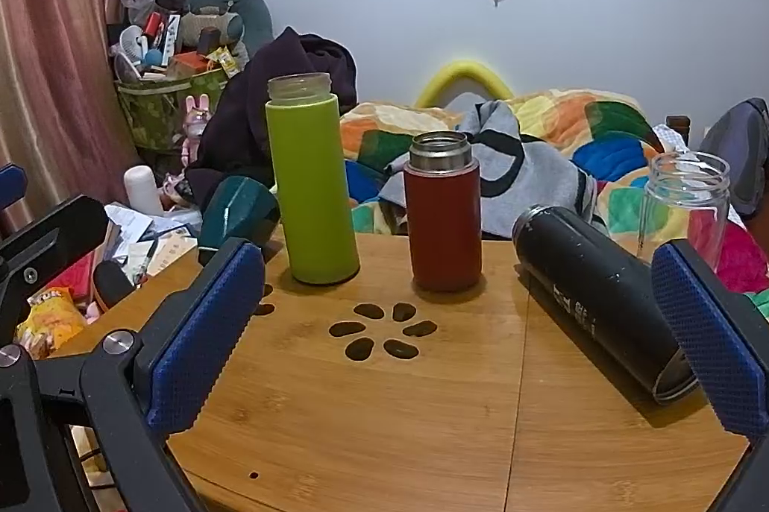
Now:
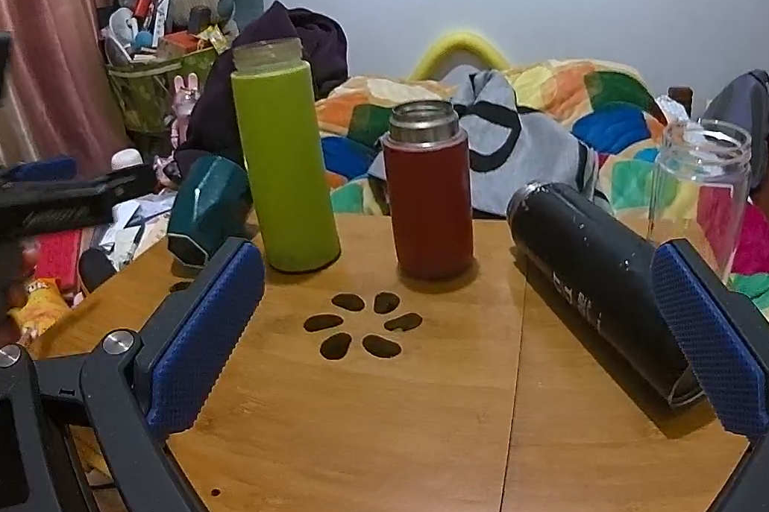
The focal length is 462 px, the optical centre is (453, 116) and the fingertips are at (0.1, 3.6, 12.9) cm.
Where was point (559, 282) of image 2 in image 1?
[559, 293]
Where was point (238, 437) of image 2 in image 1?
[270, 427]
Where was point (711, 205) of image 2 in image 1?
[700, 228]
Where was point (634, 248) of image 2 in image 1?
[625, 264]
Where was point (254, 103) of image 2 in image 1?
[287, 132]
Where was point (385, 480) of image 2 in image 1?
[404, 461]
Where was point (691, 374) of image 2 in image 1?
[681, 370]
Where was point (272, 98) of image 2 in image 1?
[303, 127]
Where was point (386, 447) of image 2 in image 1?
[404, 434]
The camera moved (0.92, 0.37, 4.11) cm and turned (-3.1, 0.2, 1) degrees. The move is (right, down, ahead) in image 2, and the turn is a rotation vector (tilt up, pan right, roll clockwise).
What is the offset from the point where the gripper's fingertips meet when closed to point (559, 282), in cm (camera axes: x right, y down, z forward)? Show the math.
In image 1: (559, 293)
Lens distortion: too large to triangulate
Depth ≈ 28.1 cm
Right of the camera ≈ 6.9 cm
Down from the camera ≈ 10.8 cm
Offset = (right, down, depth) - fingertips = (6.9, 10.8, 28.1) - (0.1, 3.6, 12.9) = (6.8, 7.2, 15.2) cm
Would closing now pinch that exact spot? no
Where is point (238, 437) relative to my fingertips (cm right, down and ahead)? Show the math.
In image 1: (270, 427)
Lens distortion: too large to triangulate
Depth ≈ 18.5 cm
Right of the camera ≈ -11.6 cm
Down from the camera ≈ 17.4 cm
Offset = (right, down, depth) - fingertips = (-11.6, 17.4, 18.5) - (0.1, 3.6, 12.9) = (-11.7, 13.8, 5.6) cm
Would closing now pinch that exact spot? no
